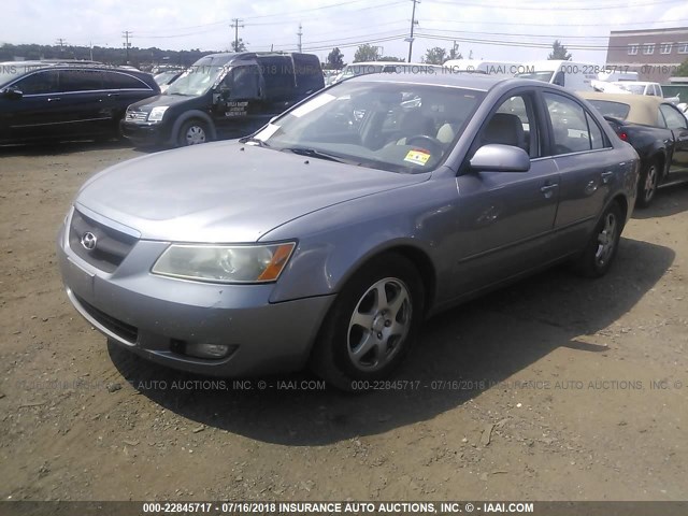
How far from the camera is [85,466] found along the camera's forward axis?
103 inches

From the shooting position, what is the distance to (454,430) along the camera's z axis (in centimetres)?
300

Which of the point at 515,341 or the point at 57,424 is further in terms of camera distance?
the point at 515,341

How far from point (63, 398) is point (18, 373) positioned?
0.37 meters

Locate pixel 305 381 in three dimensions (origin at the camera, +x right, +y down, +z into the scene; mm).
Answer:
(-200, 647, 3312)

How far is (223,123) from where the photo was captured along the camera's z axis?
38.8ft

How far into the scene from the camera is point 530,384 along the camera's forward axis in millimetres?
3480

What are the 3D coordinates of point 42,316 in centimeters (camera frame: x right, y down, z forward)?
(-187, 36, 392)

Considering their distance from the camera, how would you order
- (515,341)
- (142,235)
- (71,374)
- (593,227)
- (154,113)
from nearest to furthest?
(142,235) → (71,374) → (515,341) → (593,227) → (154,113)

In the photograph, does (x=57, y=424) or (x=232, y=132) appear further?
(x=232, y=132)

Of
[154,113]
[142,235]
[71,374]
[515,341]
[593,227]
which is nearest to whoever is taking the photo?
[142,235]

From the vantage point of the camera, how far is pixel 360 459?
274 centimetres

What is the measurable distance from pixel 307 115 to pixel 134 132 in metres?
8.06

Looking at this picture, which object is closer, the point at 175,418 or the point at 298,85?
the point at 175,418

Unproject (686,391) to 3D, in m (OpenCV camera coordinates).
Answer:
(1.91, 0.75, 3.52)

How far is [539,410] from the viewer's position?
3230mm

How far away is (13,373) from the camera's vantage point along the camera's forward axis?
3260mm

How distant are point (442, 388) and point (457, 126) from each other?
1515mm

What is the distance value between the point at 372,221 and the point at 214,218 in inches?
29.2

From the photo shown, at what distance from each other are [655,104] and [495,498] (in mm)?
7700

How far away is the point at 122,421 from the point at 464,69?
20.7 meters

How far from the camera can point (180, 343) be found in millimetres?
2770

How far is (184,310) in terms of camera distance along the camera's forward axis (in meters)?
2.64
